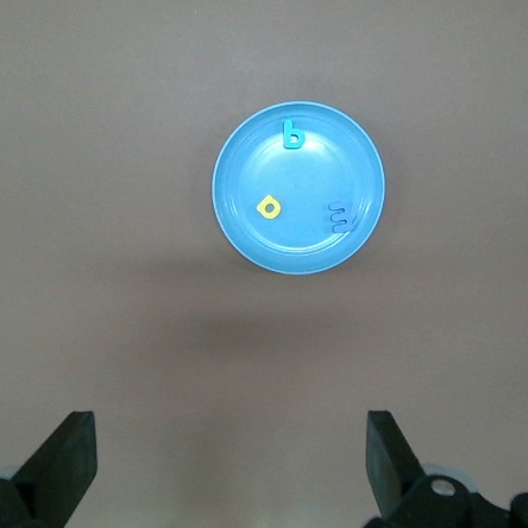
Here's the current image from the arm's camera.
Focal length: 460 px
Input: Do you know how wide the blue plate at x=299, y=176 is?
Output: Side to side, the width of the blue plate at x=299, y=176 is about 195 mm.
